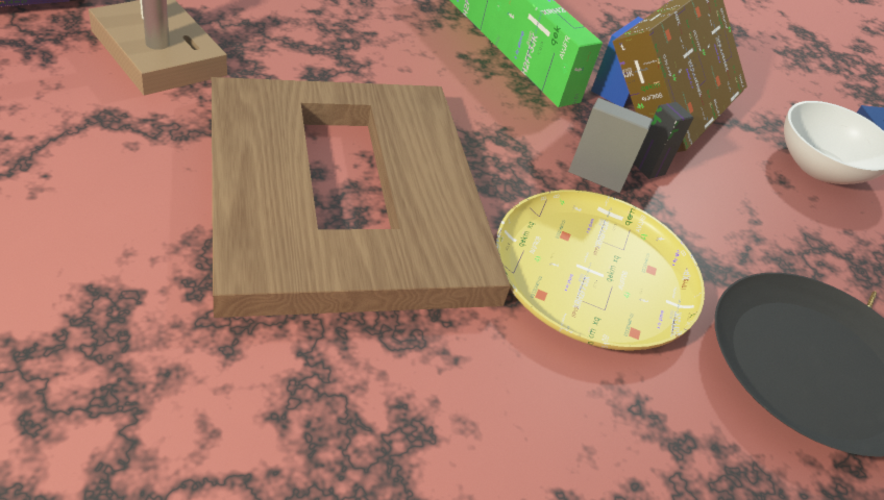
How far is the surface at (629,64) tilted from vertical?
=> 0 degrees
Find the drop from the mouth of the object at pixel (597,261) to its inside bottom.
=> 10 mm
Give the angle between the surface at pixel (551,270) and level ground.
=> 0 degrees
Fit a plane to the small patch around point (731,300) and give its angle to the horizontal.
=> 36 degrees
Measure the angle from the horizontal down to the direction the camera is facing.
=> 44 degrees
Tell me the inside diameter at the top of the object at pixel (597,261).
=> 129 mm
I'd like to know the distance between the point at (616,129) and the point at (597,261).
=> 95 mm
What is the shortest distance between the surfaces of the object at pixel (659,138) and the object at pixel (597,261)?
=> 54 mm
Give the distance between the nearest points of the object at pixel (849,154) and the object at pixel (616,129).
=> 142 mm
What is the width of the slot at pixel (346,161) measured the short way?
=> 48 mm
